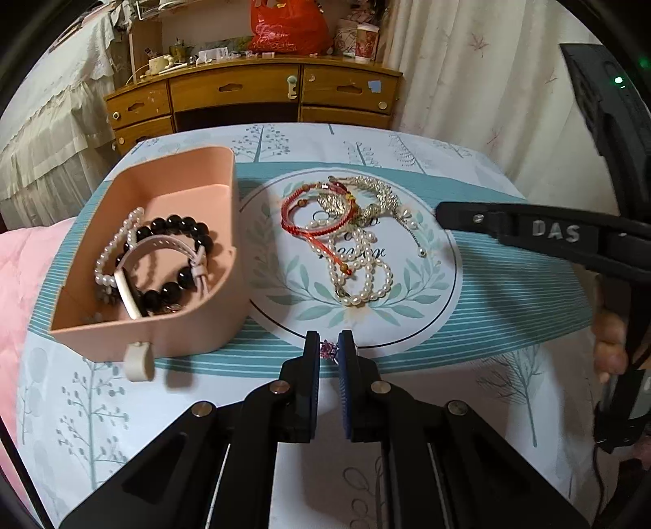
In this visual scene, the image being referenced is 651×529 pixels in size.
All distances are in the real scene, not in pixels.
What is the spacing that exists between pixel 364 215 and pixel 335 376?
0.434ft

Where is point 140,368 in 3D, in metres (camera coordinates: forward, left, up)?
(0.096, 0.093, -0.047)

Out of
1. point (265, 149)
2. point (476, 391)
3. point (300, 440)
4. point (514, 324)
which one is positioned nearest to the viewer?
point (300, 440)

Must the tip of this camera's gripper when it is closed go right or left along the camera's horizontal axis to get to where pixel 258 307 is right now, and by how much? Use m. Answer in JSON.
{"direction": "left", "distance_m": 0.042}

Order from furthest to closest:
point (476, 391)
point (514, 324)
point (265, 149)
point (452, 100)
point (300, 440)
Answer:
point (452, 100) → point (265, 149) → point (514, 324) → point (476, 391) → point (300, 440)

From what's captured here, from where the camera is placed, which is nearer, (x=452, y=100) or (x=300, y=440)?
(x=300, y=440)

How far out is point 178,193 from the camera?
21.7cm

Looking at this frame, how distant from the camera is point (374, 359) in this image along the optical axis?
144 mm

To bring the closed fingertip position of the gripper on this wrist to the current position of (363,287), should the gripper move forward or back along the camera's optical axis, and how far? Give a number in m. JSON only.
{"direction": "forward", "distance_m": 0.042}

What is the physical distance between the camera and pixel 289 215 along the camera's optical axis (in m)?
0.210

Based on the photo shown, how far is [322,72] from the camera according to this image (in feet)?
2.075

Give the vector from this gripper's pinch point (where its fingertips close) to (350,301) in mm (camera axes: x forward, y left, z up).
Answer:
(31, -18, 18)

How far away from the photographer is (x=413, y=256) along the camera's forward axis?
195 mm

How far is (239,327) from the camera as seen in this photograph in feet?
0.470

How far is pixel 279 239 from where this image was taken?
7.57 inches

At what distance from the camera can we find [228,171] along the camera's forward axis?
21.0 cm

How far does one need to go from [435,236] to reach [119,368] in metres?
0.277

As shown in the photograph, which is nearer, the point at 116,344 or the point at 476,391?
the point at 116,344

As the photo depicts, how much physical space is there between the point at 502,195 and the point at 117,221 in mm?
480

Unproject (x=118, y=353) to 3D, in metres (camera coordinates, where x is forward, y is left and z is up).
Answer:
(0.110, 0.127, -0.048)

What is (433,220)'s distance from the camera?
0.227 m

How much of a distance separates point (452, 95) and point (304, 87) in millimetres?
496

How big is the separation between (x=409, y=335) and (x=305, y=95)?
87.0 cm

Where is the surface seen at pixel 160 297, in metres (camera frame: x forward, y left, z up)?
(0.140, 0.108, -0.014)

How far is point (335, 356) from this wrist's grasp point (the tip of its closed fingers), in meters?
0.017

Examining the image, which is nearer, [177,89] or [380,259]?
[380,259]

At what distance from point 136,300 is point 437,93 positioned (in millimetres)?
712
